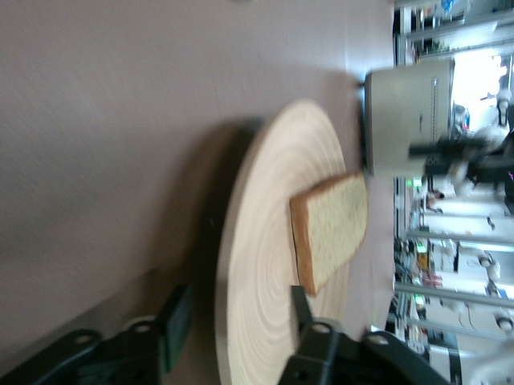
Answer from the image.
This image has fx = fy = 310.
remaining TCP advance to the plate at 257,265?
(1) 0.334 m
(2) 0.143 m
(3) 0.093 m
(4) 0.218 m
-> (3) 0.093 m
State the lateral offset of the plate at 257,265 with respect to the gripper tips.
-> 0.008 m right
